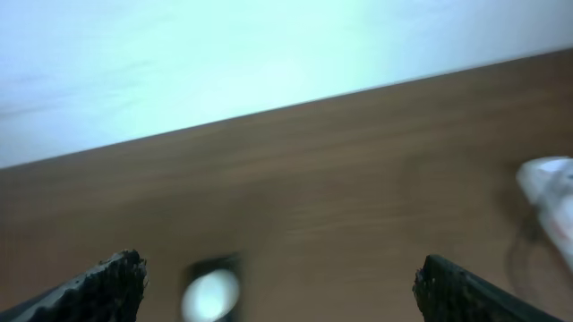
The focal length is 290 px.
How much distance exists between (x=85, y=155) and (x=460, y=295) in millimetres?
683

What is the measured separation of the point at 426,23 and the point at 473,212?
10.38 inches

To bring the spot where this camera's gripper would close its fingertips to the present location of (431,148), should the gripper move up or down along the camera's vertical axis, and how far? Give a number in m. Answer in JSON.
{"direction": "up", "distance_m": 0.051}

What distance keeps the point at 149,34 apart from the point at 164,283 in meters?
0.340

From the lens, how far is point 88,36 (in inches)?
15.97

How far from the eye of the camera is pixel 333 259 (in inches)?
13.21

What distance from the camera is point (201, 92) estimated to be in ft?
1.601

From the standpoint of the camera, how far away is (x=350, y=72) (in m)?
0.466

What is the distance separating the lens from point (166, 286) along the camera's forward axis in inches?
14.60

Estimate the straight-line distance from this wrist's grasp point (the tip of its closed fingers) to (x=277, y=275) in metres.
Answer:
0.267

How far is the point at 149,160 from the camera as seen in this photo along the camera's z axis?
525 mm

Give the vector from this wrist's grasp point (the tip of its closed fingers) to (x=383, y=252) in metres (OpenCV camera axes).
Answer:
(0.112, 0.069, 0.231)

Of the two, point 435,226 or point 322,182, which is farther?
point 322,182

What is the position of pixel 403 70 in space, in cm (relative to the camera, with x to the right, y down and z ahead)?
(19.2, -14.5, 46.5)

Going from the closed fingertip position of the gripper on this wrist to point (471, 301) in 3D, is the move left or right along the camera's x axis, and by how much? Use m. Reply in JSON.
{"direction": "right", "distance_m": 0.046}

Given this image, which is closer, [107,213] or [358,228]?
[358,228]

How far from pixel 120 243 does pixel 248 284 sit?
0.221m

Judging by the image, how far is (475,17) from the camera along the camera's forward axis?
0.400 meters

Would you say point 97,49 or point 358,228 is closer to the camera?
point 358,228

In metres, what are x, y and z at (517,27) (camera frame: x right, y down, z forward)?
(0.332, -0.190, 0.411)

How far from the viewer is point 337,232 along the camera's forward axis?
1.162 feet

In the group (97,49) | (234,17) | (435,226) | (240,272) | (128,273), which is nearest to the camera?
(128,273)

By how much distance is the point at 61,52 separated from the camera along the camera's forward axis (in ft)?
1.391

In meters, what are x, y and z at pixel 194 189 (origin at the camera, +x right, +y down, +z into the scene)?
(-0.140, 0.046, 0.457)

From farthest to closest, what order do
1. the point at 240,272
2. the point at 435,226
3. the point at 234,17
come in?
1. the point at 234,17
2. the point at 240,272
3. the point at 435,226

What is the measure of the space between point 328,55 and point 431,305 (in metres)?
0.407

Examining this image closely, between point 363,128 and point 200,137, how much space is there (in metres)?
0.285
